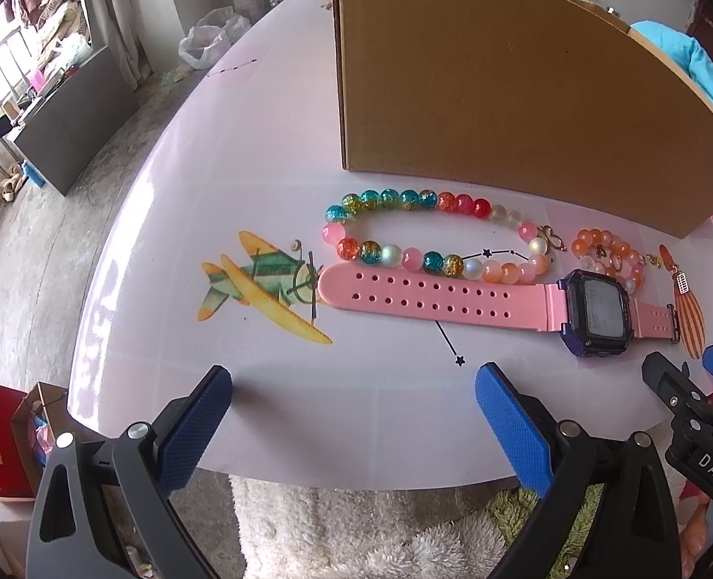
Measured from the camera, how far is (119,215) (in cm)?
15.8

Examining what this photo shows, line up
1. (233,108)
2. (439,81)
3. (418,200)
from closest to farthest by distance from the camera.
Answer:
(439,81)
(418,200)
(233,108)

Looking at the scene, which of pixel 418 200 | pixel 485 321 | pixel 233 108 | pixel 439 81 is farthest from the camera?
pixel 233 108

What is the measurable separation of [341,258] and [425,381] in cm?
7.0

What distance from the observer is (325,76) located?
0.707ft

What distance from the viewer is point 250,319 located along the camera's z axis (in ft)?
0.439

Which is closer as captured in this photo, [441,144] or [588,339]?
[588,339]

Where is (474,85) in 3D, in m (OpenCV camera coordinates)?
(0.050, -0.087, 0.100)

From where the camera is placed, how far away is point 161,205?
6.28 inches

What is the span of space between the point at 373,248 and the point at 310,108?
137 mm

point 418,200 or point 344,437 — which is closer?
point 344,437

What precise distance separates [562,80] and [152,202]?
239mm

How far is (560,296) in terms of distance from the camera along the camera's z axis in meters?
0.122

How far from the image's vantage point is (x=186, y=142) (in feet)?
0.597

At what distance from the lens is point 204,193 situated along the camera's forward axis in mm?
162

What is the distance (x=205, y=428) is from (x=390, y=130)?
0.499 feet

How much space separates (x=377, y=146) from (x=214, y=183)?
10.2 centimetres

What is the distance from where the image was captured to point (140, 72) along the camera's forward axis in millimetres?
972

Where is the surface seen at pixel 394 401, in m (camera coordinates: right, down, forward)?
(0.016, 0.048, 0.122)

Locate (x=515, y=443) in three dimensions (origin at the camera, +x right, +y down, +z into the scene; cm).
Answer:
(4.9, 4.8, 7.5)

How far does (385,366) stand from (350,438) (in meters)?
0.035

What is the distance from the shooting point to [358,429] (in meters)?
0.117

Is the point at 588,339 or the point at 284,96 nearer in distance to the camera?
the point at 588,339
